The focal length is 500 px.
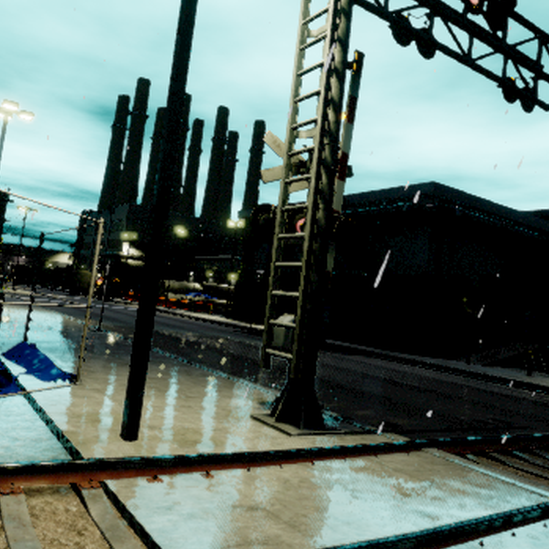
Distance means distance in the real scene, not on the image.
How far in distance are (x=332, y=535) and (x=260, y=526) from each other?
0.62m

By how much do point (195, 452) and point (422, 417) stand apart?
7.67m

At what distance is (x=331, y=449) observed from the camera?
678 centimetres

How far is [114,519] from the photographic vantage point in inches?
166

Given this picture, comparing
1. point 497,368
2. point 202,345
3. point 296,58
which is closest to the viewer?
point 296,58

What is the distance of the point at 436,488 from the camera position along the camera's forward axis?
6304mm

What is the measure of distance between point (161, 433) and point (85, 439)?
1088mm

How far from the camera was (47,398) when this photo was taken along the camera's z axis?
7.60m

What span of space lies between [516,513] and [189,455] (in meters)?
3.32

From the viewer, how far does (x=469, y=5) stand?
9590 millimetres

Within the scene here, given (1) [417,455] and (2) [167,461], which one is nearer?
(2) [167,461]

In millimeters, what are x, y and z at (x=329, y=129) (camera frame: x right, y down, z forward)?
(842, -2344, 8132)

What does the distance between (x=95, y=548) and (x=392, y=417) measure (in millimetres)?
9027

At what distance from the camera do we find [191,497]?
4772 millimetres

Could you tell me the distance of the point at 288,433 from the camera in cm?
762

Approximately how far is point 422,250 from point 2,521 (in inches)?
1234

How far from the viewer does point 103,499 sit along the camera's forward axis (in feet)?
14.7

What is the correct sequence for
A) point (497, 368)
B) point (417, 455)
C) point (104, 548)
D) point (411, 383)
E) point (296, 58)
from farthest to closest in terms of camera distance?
point (497, 368) > point (411, 383) > point (296, 58) > point (417, 455) > point (104, 548)

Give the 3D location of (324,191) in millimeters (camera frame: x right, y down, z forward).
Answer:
(775, -1382, 8315)

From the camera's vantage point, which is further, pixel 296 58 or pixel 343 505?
pixel 296 58

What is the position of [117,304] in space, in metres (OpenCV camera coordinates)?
(-18.85, 3.47, 58.10)

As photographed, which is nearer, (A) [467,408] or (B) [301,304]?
(B) [301,304]

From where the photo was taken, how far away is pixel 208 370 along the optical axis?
13.1 metres
